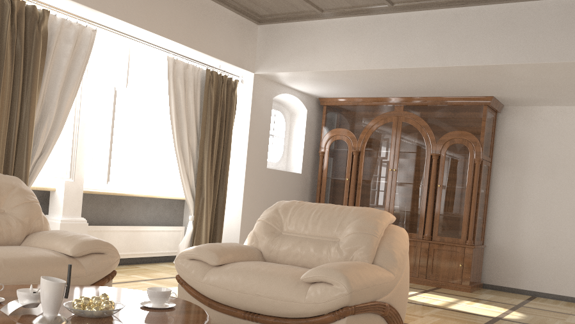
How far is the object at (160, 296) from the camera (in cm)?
247.4
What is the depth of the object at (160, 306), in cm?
247.8
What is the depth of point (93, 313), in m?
2.20
